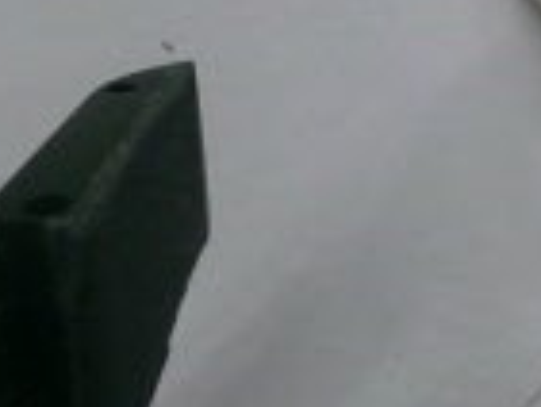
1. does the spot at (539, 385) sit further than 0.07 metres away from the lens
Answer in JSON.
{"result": true}
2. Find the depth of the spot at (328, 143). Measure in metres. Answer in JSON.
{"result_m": 0.159}
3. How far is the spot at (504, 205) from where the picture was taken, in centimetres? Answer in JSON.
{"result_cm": 15.3}
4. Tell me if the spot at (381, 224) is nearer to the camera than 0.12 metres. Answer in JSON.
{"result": false}
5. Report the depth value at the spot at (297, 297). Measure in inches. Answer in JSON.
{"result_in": 5.8}
